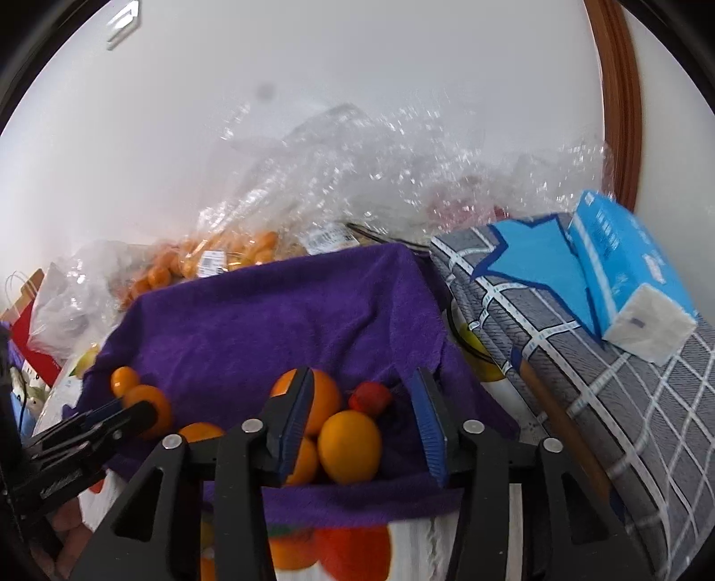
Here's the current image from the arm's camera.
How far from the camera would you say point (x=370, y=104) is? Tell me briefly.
Roughly 29.1 centimeters from the viewpoint.

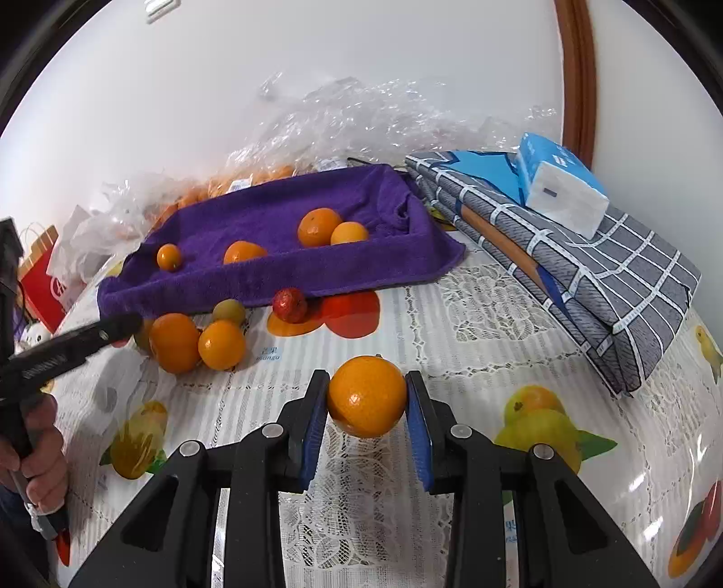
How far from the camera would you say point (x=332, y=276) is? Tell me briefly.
Roughly 19.9 centimeters from the viewpoint.

